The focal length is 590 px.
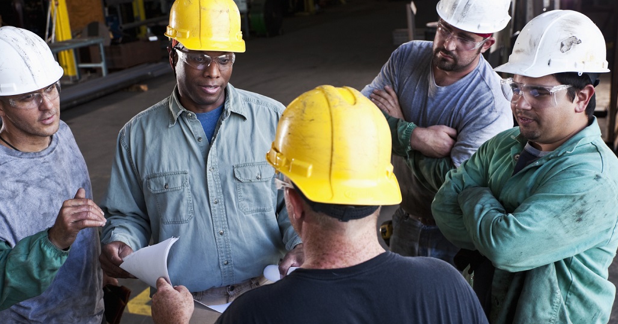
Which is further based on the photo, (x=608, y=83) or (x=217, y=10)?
(x=608, y=83)

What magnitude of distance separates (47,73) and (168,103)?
0.47 meters

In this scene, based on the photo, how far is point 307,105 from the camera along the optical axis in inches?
60.3

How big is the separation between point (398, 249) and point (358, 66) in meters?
8.55

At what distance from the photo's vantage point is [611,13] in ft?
35.1

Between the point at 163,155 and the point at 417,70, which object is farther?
the point at 417,70

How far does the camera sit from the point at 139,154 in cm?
235

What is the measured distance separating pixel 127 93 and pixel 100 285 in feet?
28.6

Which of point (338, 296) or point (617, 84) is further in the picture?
point (617, 84)

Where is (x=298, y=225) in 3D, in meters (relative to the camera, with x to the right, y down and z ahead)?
(-0.03, 0.17, 1.56)

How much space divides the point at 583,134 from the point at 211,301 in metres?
1.51

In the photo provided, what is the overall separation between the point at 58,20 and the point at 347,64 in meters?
5.62

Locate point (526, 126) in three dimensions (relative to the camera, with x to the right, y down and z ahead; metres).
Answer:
(0.76, -0.12, 2.09)

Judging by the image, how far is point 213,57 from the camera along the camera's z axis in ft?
7.54

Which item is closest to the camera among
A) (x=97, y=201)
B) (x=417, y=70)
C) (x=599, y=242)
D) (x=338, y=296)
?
(x=338, y=296)

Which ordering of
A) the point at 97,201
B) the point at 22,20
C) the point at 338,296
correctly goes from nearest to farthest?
the point at 338,296
the point at 97,201
the point at 22,20

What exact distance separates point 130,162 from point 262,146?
1.79ft

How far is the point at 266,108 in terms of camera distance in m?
2.46

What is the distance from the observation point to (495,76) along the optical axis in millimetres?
2771

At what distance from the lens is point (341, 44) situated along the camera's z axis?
14.0 m

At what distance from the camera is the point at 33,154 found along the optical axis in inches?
86.3

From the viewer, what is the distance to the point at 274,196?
2426mm

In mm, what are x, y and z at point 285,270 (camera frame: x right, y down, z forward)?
(-85, 392, 2135)
